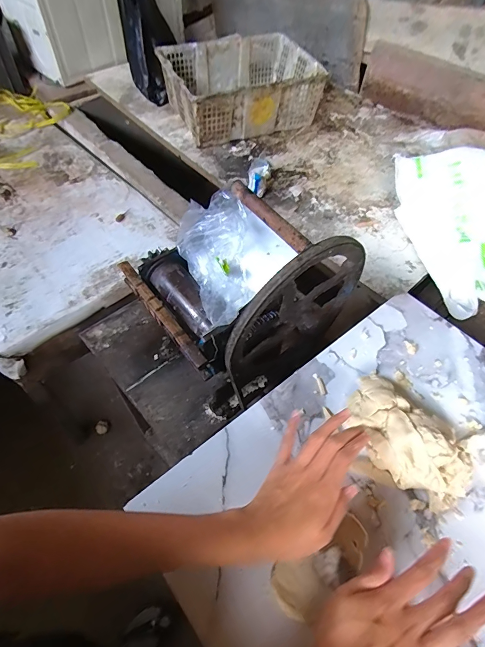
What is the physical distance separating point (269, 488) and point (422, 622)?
15.3cm

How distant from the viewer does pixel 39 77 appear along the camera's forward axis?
145.3cm

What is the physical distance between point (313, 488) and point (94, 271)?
29.67 inches

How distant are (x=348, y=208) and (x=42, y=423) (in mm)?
1202

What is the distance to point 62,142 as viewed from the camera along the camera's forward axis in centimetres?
120.9

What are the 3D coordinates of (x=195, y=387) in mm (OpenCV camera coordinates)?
(-91, 124, 711)

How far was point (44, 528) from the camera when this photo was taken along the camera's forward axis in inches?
11.50

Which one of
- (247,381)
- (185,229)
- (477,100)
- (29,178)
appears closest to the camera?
(185,229)

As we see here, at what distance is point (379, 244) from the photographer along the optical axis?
3.088 feet

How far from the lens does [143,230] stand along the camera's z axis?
0.984 metres

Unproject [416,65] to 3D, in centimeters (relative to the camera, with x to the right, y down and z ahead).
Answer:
(59.5, -88.2, 124.7)

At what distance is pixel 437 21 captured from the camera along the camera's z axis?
113.9 cm

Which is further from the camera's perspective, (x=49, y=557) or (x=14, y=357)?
(x=14, y=357)

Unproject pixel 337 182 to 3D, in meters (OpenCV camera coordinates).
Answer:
(0.285, -0.425, 1.098)

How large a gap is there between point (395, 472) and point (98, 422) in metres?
1.079

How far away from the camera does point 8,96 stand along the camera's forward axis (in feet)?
4.306

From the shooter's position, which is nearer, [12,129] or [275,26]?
[12,129]

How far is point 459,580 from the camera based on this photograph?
0.311 m

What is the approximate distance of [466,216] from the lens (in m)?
0.856

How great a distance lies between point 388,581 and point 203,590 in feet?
0.552

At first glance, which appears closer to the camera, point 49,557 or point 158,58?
point 49,557

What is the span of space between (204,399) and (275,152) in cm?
86.7

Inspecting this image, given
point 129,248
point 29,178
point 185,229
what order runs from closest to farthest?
point 185,229
point 129,248
point 29,178
